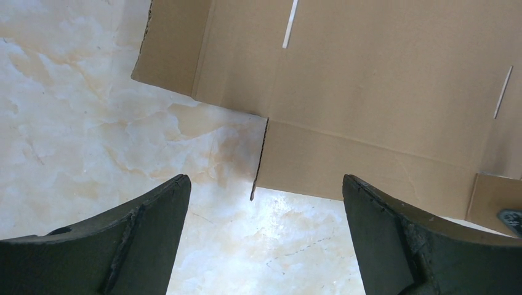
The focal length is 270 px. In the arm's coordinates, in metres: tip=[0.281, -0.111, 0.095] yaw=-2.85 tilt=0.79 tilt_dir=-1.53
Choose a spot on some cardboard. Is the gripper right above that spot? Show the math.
Cardboard: at (375, 92)
Going straight down, the gripper lands at: (241, 160)
Gap right in the picture ≈ 0.129 m
Gap up in the picture ≈ 0.061 m
Picture right, in the arm's axes = (cos(yaw), sin(yaw)) = (cos(-2.85), sin(-2.85)) = (-0.958, -0.287)
Picture up, in the arm's axes = (-sin(yaw), cos(yaw)) = (0.287, -0.958)
Move = gap right * picture right + gap up * picture up = 0.129 * (-0.958, -0.287) + 0.061 * (0.287, -0.958) = (-0.106, -0.095) m
Goal = tip + move = (0.281, -0.111) + (-0.106, -0.095) = (0.175, -0.206) m
Distance to move = sqrt((-0.106)^2 + (-0.095)^2) = 0.142 m
Lined up (within 0.02 m)? 0.142 >= 0.02, so no
